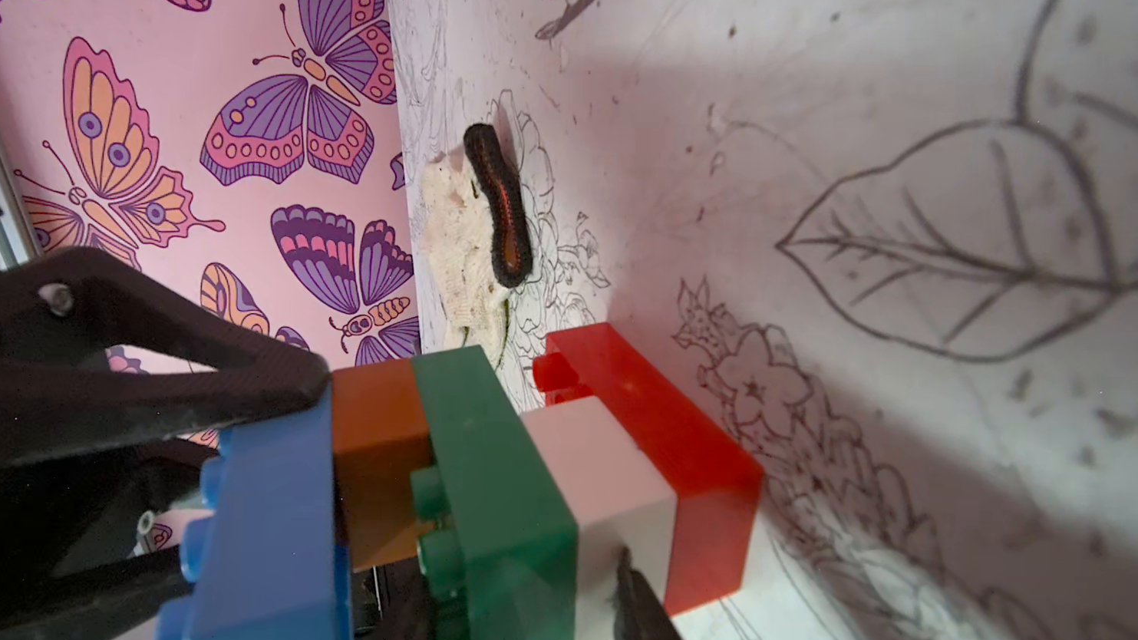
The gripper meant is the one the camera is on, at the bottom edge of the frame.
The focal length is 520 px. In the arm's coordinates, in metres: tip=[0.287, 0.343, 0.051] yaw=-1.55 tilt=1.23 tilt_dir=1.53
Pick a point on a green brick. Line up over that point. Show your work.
Green brick: pixel (498, 556)
Where the gripper would land: (527, 603)
Gap right in the image ≈ 0.004 m
Gap up in the image ≈ 0.018 m
Image right, in the arm's axes = (cos(yaw), sin(yaw)) = (cos(-1.55), sin(-1.55)) = (0.021, -1.000)
Image up, in the arm's axes = (-sin(yaw), cos(yaw)) = (1.000, 0.021)
Move = gap right × image right + gap up × image up = 0.004 × (0.021, -1.000) + 0.018 × (1.000, 0.021) = (0.018, -0.004) m
Goal = tip + move = (0.287, 0.343) + (0.018, -0.004) = (0.305, 0.339) m
Length of the move = √(0.018² + (-0.004)²) = 0.018 m
Lined up already (within 0.02 m)? 0.018 < 0.02, so yes
